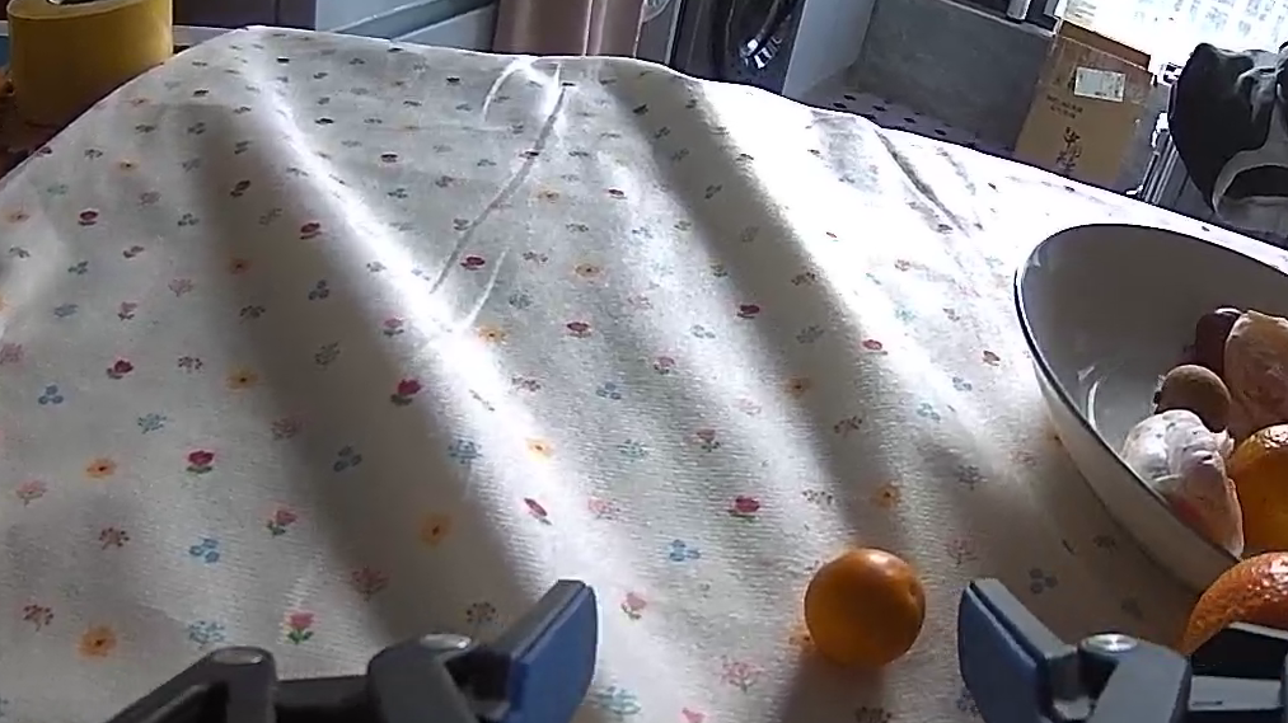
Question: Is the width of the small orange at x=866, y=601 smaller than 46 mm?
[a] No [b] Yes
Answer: b

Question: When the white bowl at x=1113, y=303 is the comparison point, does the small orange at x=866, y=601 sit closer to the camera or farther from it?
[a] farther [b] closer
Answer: b

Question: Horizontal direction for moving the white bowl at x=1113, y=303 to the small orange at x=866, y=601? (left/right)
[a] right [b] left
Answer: b

